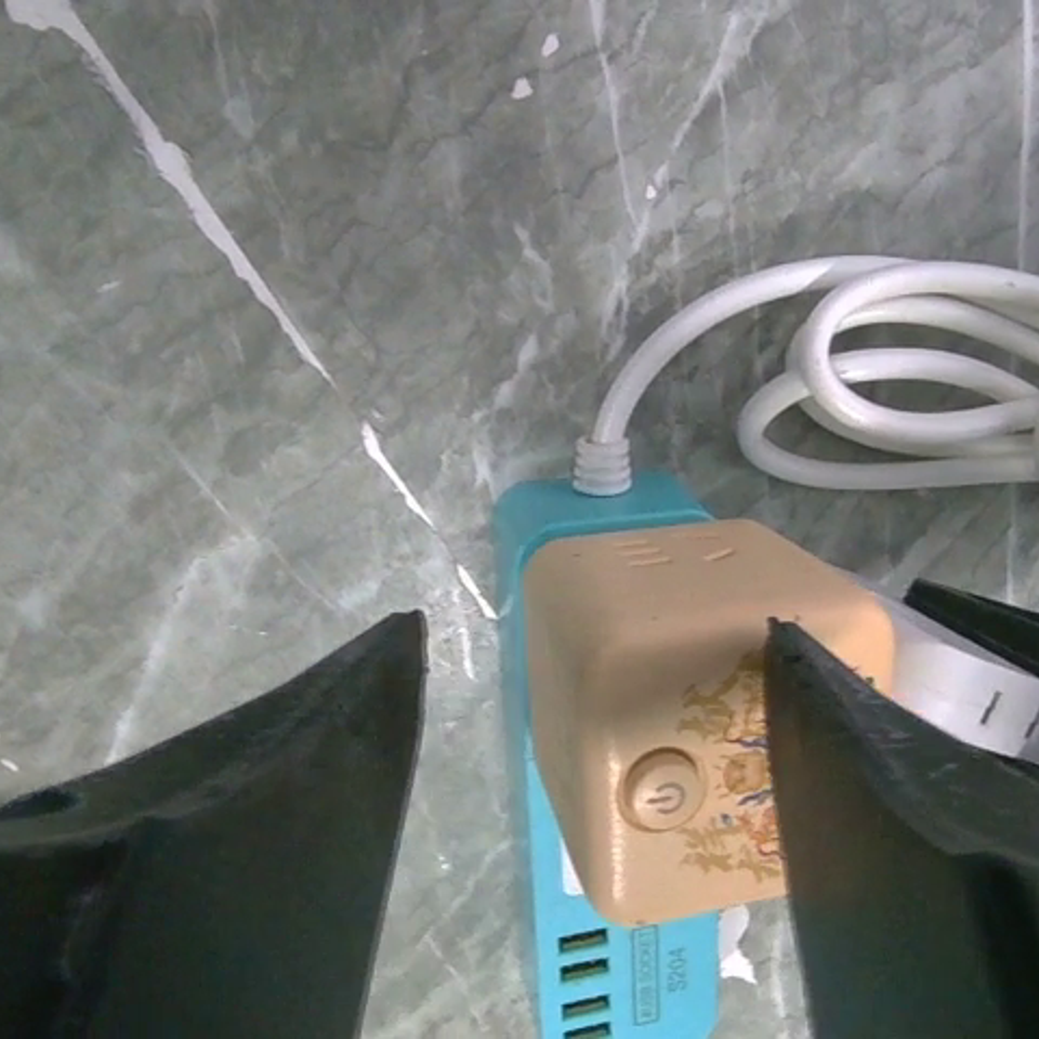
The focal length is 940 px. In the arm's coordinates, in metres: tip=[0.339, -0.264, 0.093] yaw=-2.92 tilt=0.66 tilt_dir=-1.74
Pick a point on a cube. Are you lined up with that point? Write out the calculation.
Cube: pixel (698, 693)
Going straight down, the gripper lands at: (587, 627)
Error right in the picture ≈ 0.016 m
Error up in the picture ≈ -0.009 m
Picture right, in the arm's axes = (cos(yaw), sin(yaw)) = (cos(-2.92), sin(-2.92)) = (-0.976, -0.220)
Picture up, in the arm's axes = (-sin(yaw), cos(yaw)) = (0.220, -0.976)
Move = error right × picture right + error up × picture up = 0.016 × (-0.976, -0.220) + (-0.009) × (0.220, -0.976) = (-0.018, 0.005) m
Target = tip + move = (0.339, -0.264) + (-0.018, 0.005) = (0.321, -0.259) m
Distance to move = √((-0.018)² + 0.005²) = 0.019 m
Lined up (within 0.02 m)? 0.019 < 0.02, so yes
